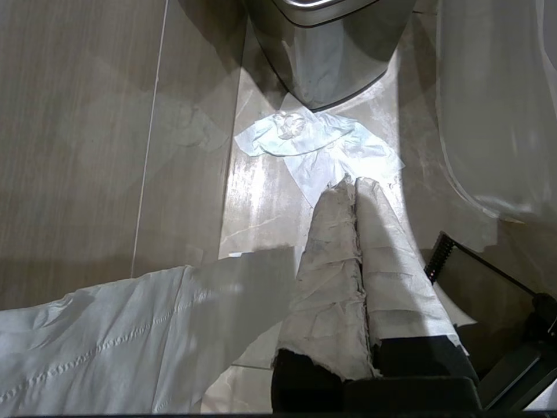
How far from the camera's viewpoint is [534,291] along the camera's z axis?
22.15 inches

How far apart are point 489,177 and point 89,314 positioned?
541 millimetres

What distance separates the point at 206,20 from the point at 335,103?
227 millimetres

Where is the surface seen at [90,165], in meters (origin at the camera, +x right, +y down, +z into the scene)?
(-0.132, -0.030, 0.280)

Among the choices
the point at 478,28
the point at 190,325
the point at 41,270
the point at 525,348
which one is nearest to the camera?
the point at 190,325

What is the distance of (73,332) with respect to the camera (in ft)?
0.387

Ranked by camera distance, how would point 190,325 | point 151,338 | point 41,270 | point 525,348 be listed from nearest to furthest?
point 151,338 < point 190,325 < point 41,270 < point 525,348

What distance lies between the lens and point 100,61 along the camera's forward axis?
280 millimetres

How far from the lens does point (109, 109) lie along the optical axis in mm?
296

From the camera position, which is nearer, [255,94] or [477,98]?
[477,98]

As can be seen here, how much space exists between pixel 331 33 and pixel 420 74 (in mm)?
294

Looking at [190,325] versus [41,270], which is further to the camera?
[41,270]

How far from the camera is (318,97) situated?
0.558 metres

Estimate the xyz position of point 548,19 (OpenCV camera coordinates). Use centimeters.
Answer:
(19.2, -13.5, 25.3)

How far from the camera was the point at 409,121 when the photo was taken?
59.7cm

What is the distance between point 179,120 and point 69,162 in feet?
0.583

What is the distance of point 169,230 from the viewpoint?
0.422 metres

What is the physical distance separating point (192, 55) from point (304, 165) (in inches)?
9.49

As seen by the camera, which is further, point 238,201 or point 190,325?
point 238,201

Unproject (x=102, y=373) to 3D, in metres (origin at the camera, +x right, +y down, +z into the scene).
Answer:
(-0.061, 0.057, 0.137)

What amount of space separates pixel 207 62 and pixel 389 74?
0.295 metres

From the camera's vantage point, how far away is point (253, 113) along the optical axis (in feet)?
2.046

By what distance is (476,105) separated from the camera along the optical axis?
0.495m
